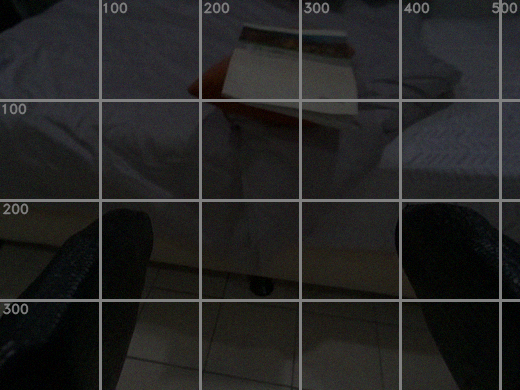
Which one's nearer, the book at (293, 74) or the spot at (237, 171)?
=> The book at (293, 74).
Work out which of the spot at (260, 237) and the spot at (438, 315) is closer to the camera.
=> The spot at (438, 315).
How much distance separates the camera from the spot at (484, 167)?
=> ~66.7 cm.
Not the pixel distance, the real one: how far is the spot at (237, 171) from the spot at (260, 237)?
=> ~12.1 cm.
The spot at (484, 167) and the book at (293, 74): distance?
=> ~36.4 cm.
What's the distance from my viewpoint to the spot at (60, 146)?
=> ~71.9 cm.
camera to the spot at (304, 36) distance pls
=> ~71.2 cm.
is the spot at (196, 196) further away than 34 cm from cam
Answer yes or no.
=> Yes.
